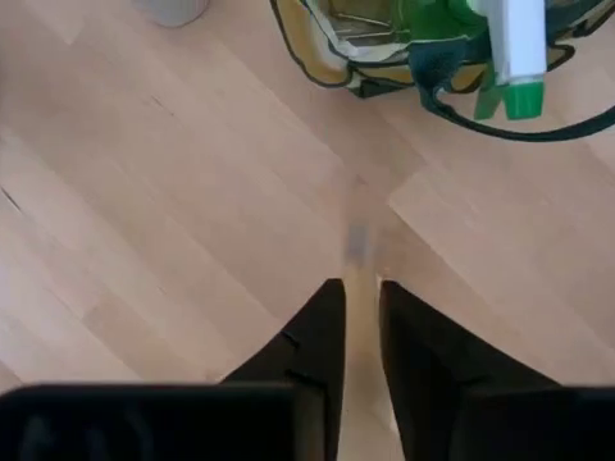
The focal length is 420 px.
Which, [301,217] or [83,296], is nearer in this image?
[301,217]

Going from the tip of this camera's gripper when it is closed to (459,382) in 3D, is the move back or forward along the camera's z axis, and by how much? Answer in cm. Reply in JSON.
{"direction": "back", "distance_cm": 5.0}

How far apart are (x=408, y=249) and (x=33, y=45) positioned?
1.192 feet

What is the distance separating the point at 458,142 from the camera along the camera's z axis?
32.5 centimetres

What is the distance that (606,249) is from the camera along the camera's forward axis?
322mm

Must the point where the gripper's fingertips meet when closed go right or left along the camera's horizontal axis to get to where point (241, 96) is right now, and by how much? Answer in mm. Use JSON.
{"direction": "left", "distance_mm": 69}

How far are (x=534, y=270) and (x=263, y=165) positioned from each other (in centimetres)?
24.1

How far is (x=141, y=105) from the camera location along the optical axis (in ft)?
1.173

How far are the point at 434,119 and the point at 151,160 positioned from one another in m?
0.240

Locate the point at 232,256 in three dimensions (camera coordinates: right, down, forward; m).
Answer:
(-0.065, 0.023, 0.367)

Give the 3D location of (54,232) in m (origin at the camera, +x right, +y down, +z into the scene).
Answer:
(-0.231, 0.002, 0.389)

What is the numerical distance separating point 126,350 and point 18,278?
0.123 metres

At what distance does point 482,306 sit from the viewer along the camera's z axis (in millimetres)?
343

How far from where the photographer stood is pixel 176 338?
1.273ft

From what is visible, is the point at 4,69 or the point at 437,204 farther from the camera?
the point at 4,69

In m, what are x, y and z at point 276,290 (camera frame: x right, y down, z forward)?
(-0.027, 0.052, 0.366)

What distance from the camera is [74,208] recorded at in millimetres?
382

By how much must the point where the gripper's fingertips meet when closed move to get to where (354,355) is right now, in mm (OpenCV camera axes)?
(26, 92, 257)

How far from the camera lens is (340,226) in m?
0.349

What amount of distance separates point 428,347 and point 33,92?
420 mm

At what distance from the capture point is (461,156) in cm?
32.6

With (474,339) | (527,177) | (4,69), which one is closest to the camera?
(474,339)

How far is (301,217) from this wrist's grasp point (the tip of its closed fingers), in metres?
0.247

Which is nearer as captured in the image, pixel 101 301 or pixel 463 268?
pixel 463 268

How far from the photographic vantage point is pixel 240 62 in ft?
1.113

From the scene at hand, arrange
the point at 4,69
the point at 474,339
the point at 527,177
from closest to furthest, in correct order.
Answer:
the point at 474,339
the point at 527,177
the point at 4,69

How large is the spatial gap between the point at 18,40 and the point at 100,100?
87 mm
